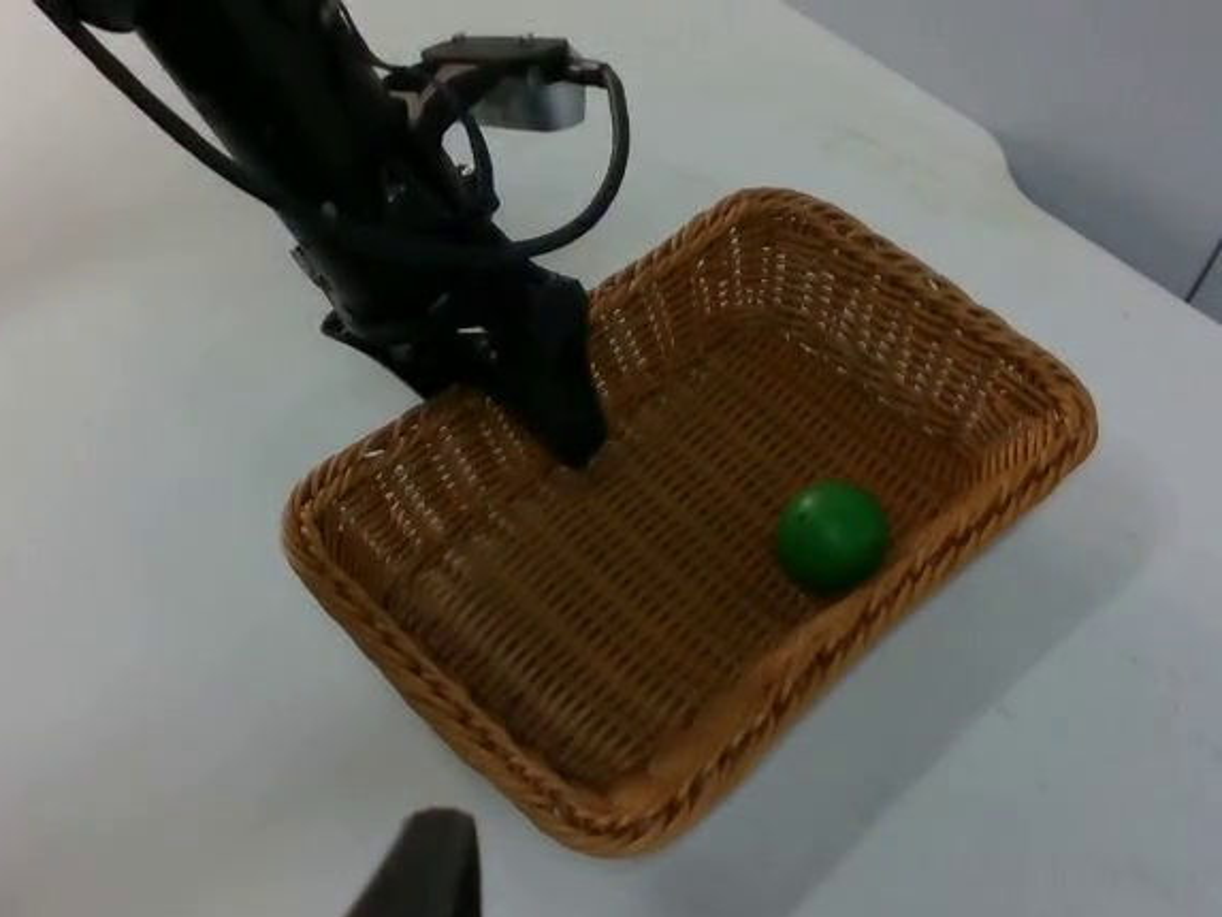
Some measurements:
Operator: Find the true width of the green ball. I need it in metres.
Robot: 0.042m
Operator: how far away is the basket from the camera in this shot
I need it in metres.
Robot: 0.524m
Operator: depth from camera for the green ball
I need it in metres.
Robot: 0.503m
